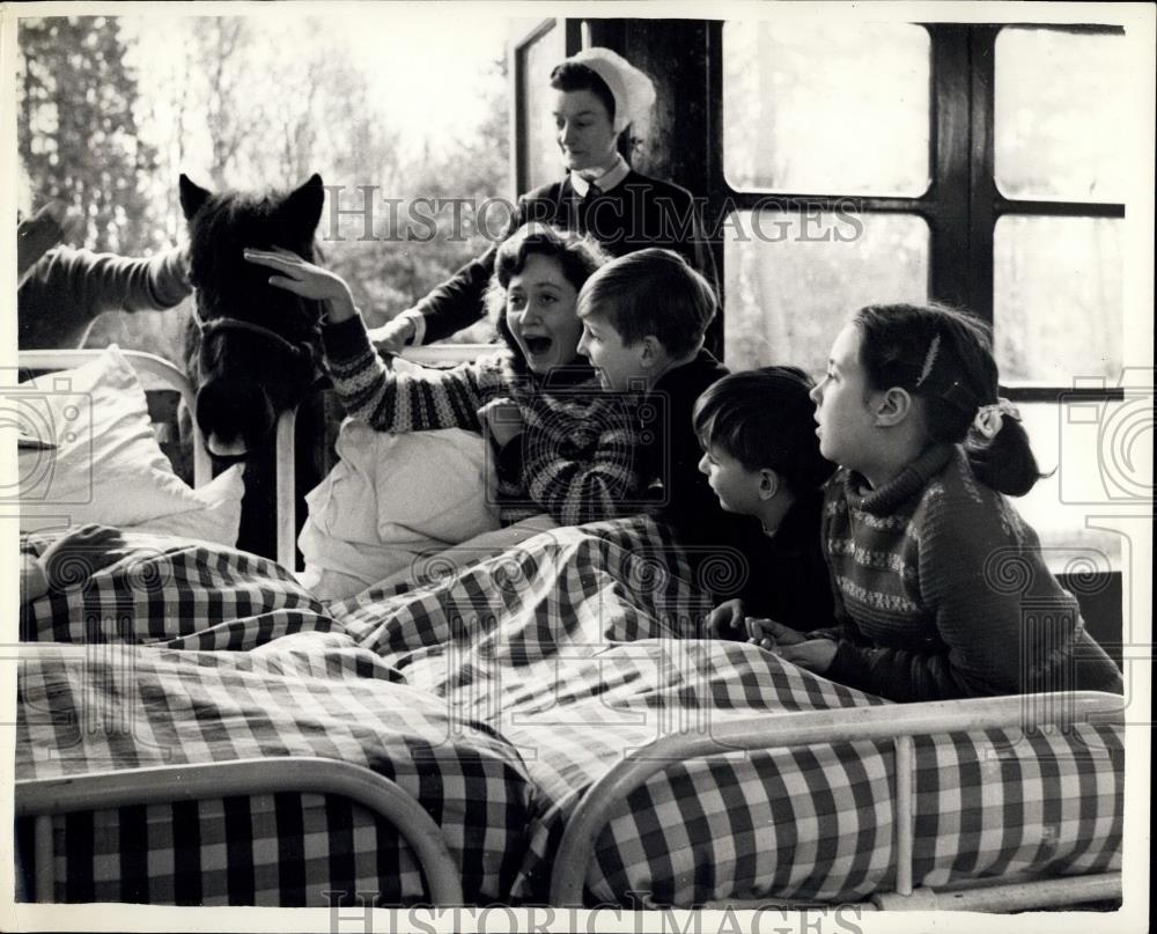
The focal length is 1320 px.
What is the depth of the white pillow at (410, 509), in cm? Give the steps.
Edges: (303, 525), (499, 525)
Actual span ≈ 27.6 cm
Span in the image = 499 - 303 = 196 px
Depth = focal length · actual span / span in the image = 1320 · 27.6 / 196 = 185.9 cm
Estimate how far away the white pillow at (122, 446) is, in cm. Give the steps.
Edges: (17, 467), (242, 468)
Actual span ≈ 30.5 cm
Span in the image = √((242 - 17)² + (468 - 467)²) = 225 px
Depth = focal length · actual span / span in the image = 1320 · 30.5 / 225 = 178.9 cm
